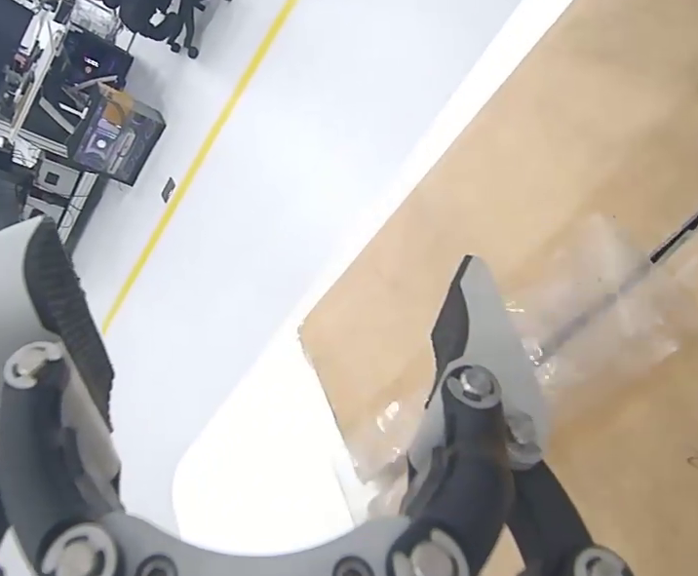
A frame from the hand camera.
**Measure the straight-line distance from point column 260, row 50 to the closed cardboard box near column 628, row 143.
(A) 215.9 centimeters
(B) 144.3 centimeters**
A

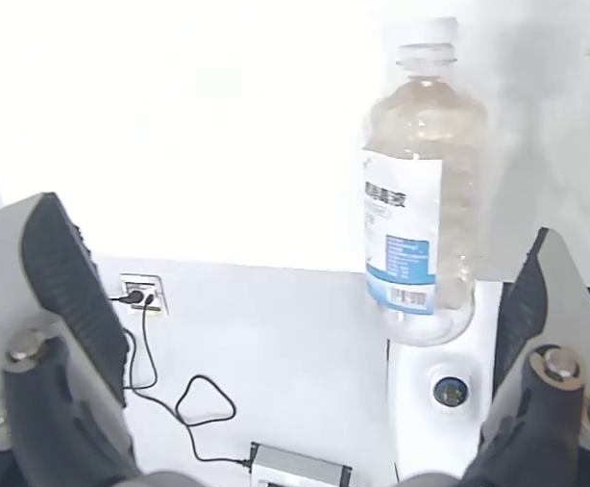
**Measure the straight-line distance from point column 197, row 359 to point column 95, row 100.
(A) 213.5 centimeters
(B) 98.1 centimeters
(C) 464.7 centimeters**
B

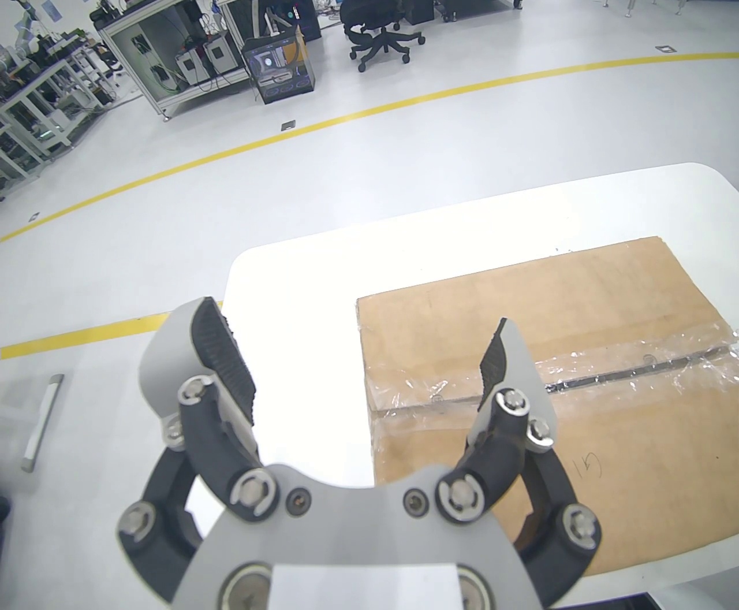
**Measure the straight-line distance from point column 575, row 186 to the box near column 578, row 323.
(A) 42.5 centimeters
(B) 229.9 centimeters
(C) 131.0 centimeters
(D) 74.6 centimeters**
A

